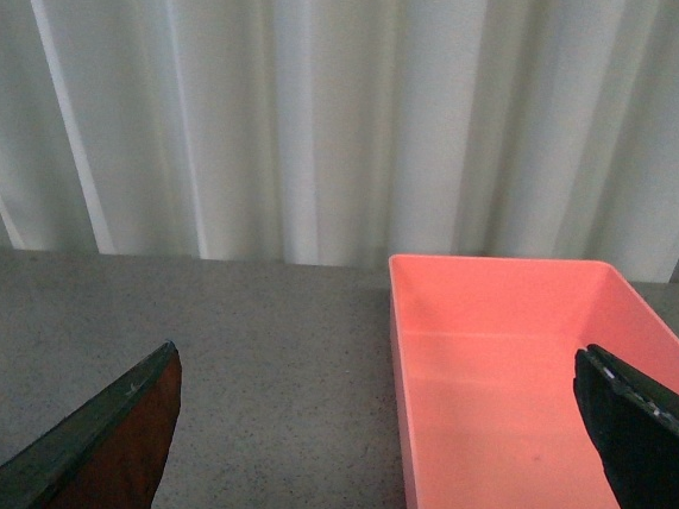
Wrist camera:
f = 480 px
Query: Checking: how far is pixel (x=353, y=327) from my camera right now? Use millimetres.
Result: 558
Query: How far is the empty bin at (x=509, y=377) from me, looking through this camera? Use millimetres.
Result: 497
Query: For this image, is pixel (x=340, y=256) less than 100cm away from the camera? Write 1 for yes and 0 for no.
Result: 1
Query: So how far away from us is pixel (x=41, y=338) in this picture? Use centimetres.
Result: 53.9
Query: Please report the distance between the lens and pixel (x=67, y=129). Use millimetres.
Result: 610
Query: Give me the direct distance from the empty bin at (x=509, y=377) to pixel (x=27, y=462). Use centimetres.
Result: 49.6
